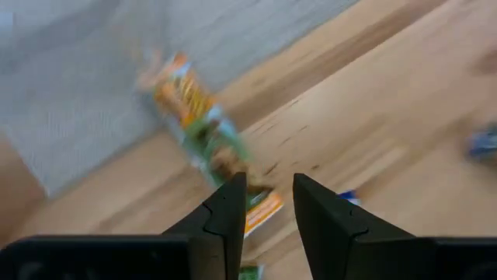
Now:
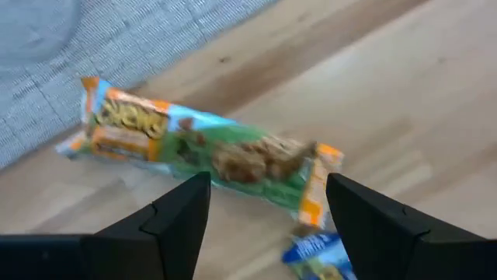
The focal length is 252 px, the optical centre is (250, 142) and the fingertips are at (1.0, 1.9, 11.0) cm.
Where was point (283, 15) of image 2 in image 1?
[295, 52]
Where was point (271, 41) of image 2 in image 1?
[288, 70]
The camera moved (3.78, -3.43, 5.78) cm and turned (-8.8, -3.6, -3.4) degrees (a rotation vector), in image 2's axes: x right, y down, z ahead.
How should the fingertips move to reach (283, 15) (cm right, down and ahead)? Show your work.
In image 1: (295, 52)
Lens distortion: small
Without the rotation = (295, 52) rotated by (8.8, 3.6, 3.4) degrees = (322, 7)
Disparity in x = 322 - 283 = 39 px
Pixels from centre = 322 - 250 = 72 px
Depth = (focal length * move right - pixels from centre * move ahead) / disparity = (252 * 3.78 - 72 * 5.78) / 39 = (952.56 - 416.16) / 39 = 536.4 / 39 = 13.8 cm
Right of the camera = (x - centre x) * depth / focal length = (283 - 250) * 13.8 / 252 = 1.8 cm
Down from the camera = (y - centre y) * depth / focal length = (15 - 142) * 13.8 / 252 = -7.0 cm
Offset = (right, down, depth) - fingertips = (1.8, -7.0, 13.8) - (1.0, 1.9, 11.0) = (0.8, -8.9, 2.8) cm
Between the fingers? no
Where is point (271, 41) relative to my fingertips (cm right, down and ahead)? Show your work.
In image 1: (288, 70)
Lens distortion: small
Without the rotation = (288, 70) rotated by (8.8, 3.6, 3.4) degrees = (313, 28)
Disparity in x = 313 - 271 = 42 px
Pixels from centre = 313 - 250 = 63 px
Depth = (focal length * move right - pixels from centre * move ahead) / disparity = (252 * 3.78 - 63 * 5.78) / 42 = (952.56 - 364.14) / 42 = 588.42 / 42 = 14.0 cm
Right of the camera = (x - centre x) * depth / focal length = (271 - 250) * 14.0 / 252 = 1.2 cm
Down from the camera = (y - centre y) * depth / focal length = (41 - 142) * 14.0 / 252 = -5.6 cm
Offset = (right, down, depth) - fingertips = (1.2, -5.6, 14.0) - (1.0, 1.9, 11.0) = (0.2, -7.5, 3.0) cm
Between the fingers? no
